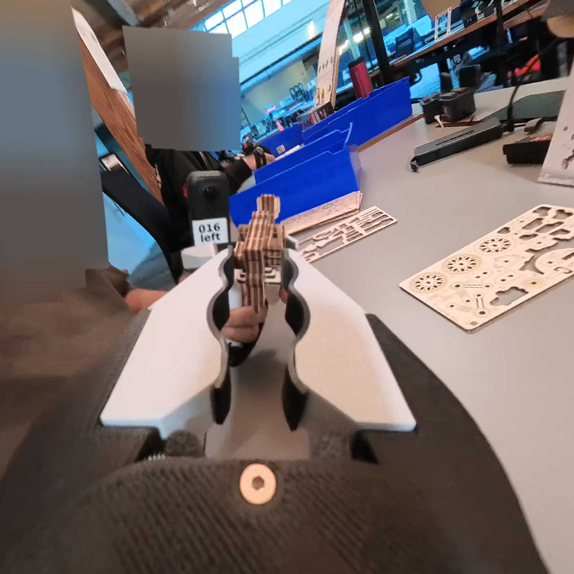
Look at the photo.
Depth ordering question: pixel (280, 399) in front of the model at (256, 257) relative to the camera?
no

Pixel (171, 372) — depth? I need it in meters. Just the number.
0.072

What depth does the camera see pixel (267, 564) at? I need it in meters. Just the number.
0.043

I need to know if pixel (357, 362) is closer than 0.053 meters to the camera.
no

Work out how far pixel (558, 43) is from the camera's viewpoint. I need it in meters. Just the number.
1.980

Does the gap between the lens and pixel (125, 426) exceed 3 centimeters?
yes

